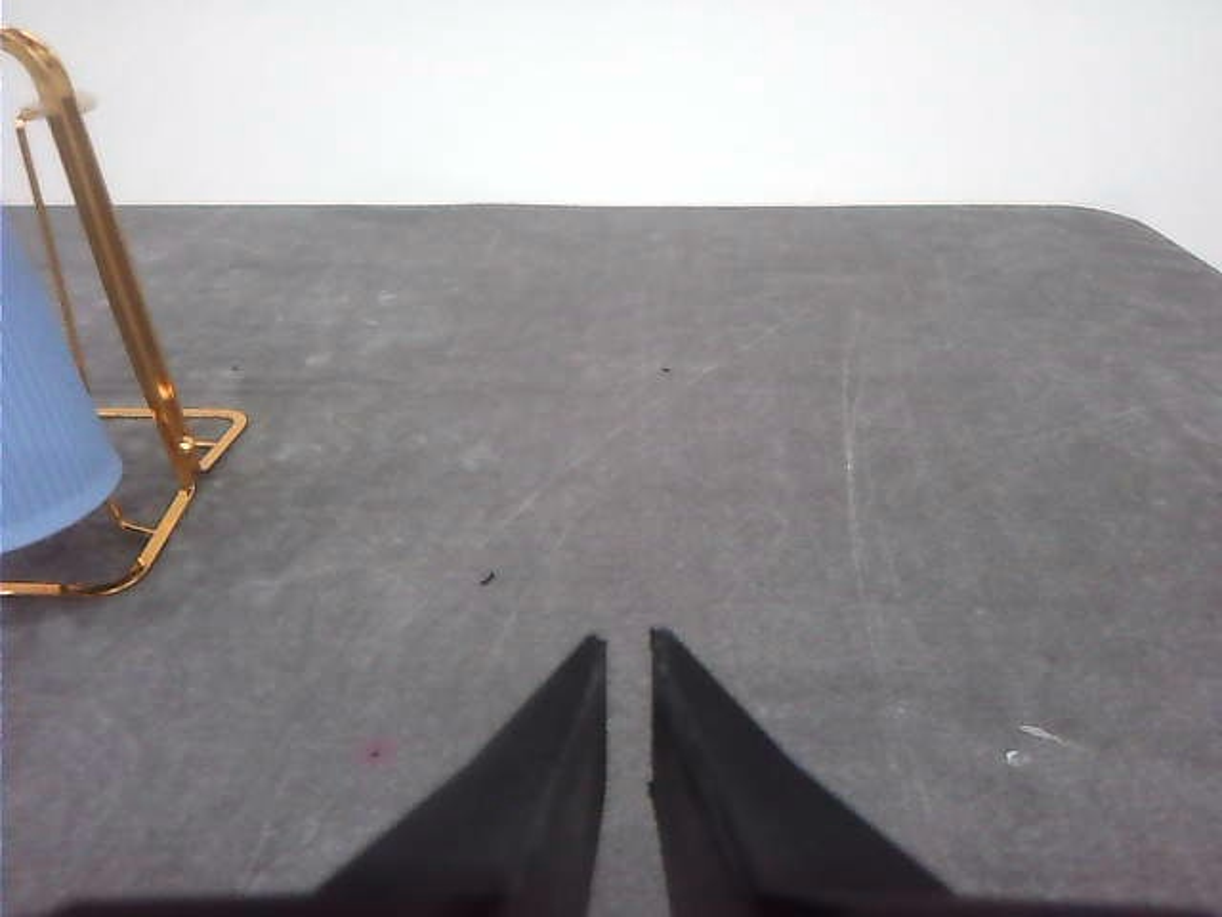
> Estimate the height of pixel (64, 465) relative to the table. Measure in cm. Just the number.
5.5
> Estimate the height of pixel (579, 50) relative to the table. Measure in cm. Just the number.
11.1
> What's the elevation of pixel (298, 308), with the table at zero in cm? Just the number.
0.0
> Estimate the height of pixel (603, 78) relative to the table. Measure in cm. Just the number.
9.2
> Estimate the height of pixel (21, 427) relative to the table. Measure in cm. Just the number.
7.2
